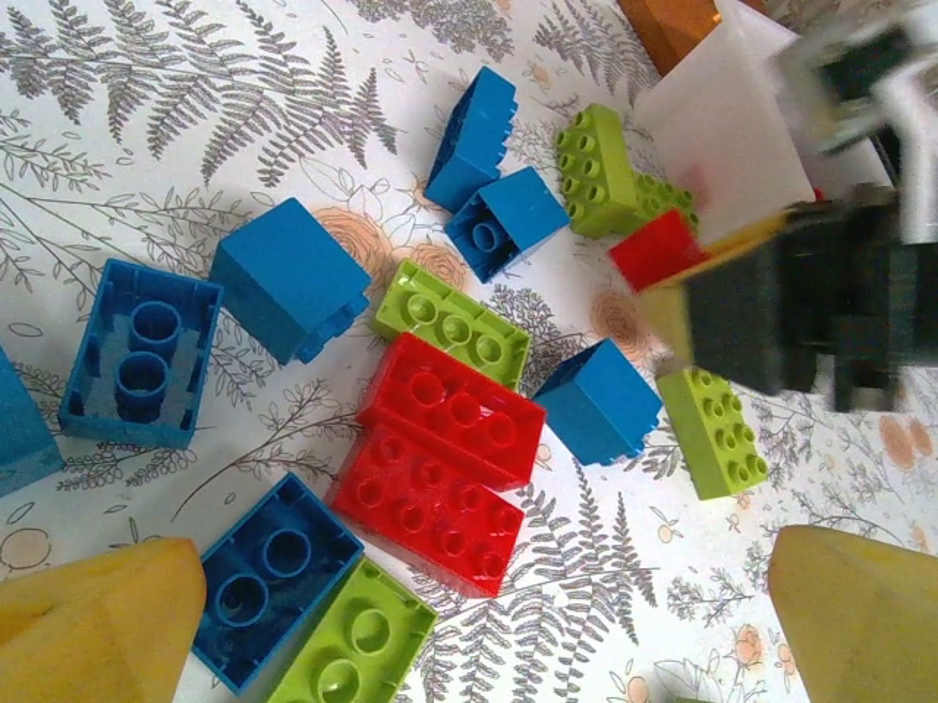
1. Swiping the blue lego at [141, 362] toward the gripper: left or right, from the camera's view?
right
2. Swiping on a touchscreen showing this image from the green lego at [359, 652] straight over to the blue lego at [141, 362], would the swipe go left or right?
left
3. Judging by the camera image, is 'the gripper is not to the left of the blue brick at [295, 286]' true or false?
true
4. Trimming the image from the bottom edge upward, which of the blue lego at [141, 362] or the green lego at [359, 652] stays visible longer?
the blue lego
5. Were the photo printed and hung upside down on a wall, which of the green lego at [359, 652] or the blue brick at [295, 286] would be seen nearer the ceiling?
the green lego
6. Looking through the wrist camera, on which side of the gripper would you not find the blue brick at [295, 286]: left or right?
right
